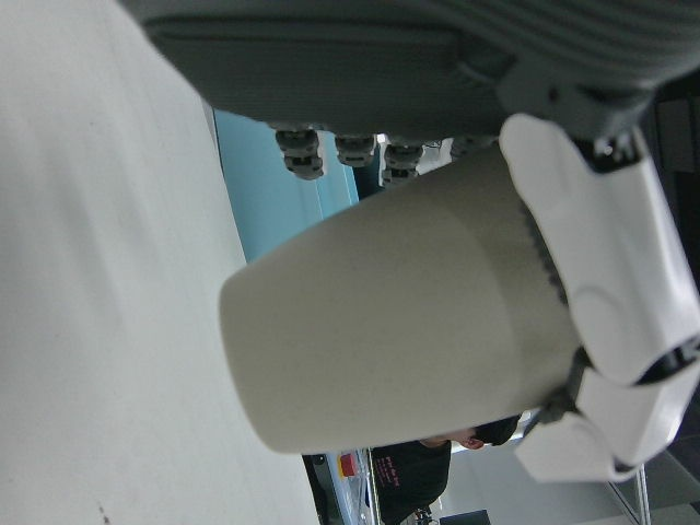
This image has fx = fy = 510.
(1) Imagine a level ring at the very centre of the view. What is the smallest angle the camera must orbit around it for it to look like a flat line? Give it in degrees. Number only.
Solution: 6
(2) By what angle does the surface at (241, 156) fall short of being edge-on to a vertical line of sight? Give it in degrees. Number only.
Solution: 2
